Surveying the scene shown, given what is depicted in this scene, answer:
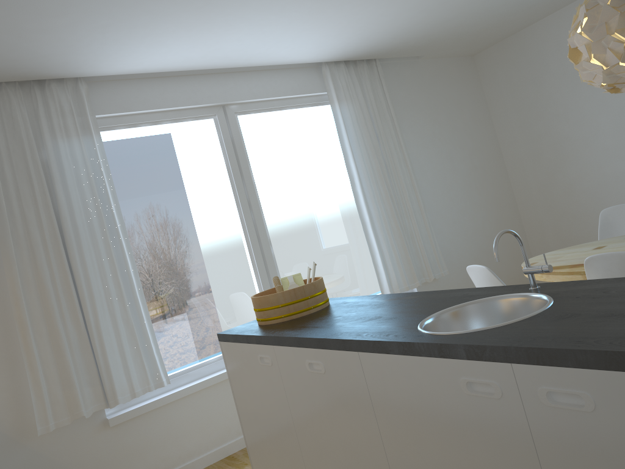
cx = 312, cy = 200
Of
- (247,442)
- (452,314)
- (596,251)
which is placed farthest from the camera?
(596,251)

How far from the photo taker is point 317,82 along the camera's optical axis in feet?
15.4

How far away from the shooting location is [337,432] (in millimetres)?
1956

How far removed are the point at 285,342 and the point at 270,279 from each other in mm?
2058

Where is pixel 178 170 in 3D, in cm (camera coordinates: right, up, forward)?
(-99, 22, 399)

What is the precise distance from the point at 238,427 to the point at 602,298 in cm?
297

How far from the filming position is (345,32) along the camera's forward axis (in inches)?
160

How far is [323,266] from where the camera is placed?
14.7ft

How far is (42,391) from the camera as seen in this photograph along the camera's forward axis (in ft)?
10.2

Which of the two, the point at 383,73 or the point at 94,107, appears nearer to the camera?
the point at 94,107

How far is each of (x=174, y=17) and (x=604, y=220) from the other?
3.45 meters

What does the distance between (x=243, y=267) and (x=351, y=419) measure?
7.73ft

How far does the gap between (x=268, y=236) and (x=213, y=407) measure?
130 cm

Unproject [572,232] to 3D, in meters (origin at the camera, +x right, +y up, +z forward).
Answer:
(2.58, -0.32, 5.35)

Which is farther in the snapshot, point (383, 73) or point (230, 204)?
point (383, 73)

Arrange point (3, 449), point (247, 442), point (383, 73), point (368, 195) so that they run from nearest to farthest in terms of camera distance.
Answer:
point (247, 442)
point (3, 449)
point (368, 195)
point (383, 73)

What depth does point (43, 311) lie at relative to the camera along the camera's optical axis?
10.5ft

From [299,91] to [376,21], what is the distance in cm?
91

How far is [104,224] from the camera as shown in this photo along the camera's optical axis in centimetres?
346

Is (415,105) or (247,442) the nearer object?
(247,442)

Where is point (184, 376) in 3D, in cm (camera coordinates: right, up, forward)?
(-88, -120, 369)

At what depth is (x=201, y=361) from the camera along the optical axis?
3.81 m

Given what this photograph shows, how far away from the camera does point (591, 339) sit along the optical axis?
1.14 meters
